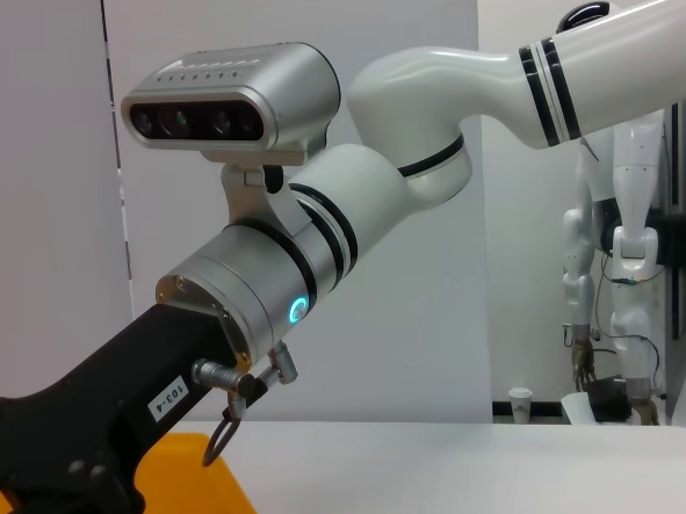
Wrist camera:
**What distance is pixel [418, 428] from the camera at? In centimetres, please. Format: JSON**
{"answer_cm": 73.9}

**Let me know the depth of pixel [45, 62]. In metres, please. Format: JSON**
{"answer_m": 0.730}

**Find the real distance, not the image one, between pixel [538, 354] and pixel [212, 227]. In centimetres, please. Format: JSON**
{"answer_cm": 201.9}

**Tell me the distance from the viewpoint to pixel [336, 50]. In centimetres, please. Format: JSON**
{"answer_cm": 74.6}

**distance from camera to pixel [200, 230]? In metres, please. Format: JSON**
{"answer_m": 0.789}

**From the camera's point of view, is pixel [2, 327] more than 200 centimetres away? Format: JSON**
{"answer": false}

